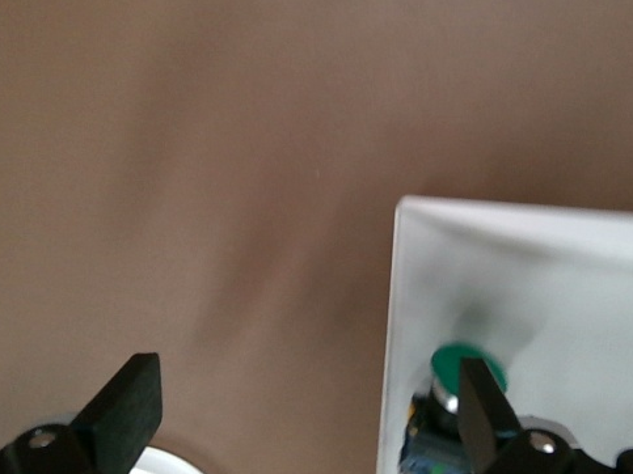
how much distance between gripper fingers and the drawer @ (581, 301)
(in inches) Approximately 6.0 inches.
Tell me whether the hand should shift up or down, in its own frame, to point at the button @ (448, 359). In the end effector's frame, pointing straight at the button @ (448, 359) requires the gripper to move down.
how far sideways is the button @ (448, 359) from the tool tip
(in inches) 2.4 inches right to line up with the button @ (448, 359).
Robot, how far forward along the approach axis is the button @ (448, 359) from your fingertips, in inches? About 3.4 inches.
